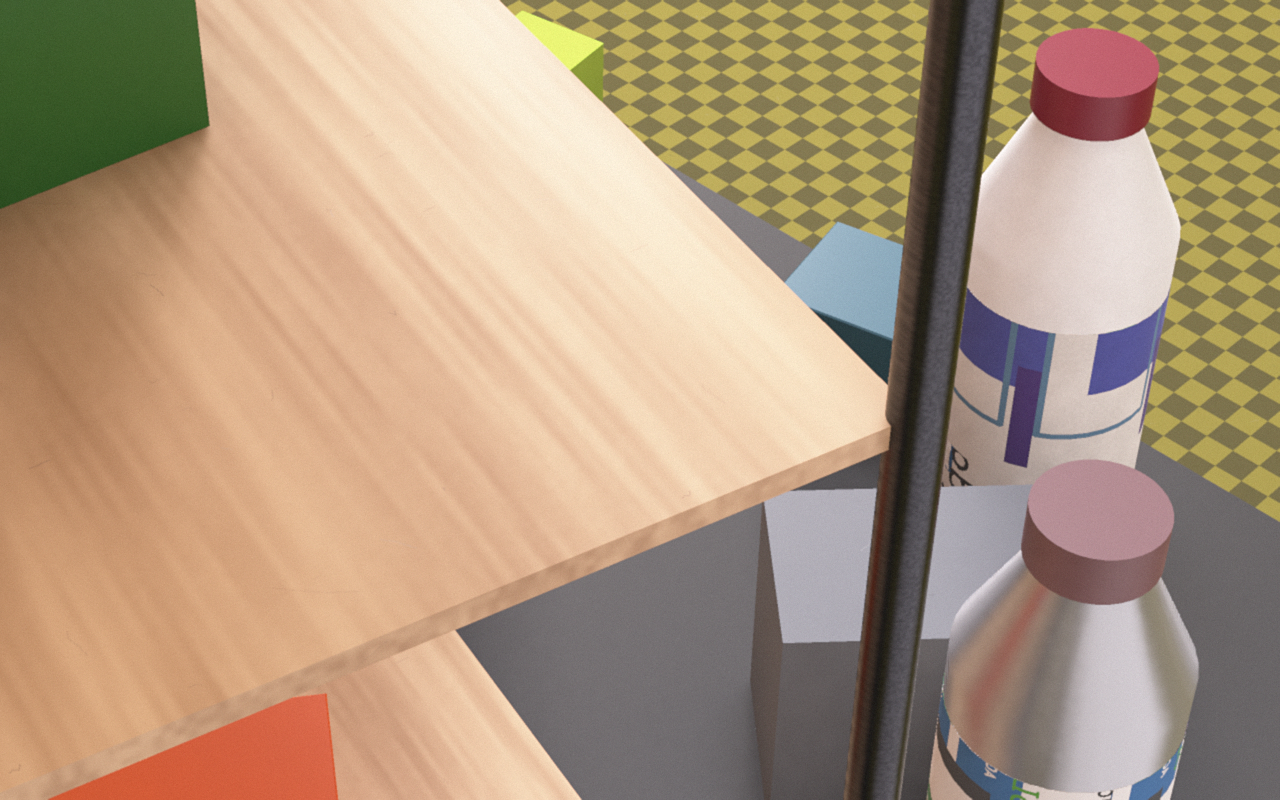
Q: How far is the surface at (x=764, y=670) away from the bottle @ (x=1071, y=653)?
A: 0.128 m
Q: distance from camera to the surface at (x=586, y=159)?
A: 0.488 m
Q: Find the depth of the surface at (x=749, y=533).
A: 0.731 m
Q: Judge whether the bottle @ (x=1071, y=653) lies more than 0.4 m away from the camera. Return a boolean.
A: true
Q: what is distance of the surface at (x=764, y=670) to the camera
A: 0.650 m
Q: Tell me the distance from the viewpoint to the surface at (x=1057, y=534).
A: 0.527 m
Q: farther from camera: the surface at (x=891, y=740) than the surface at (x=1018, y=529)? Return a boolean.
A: false
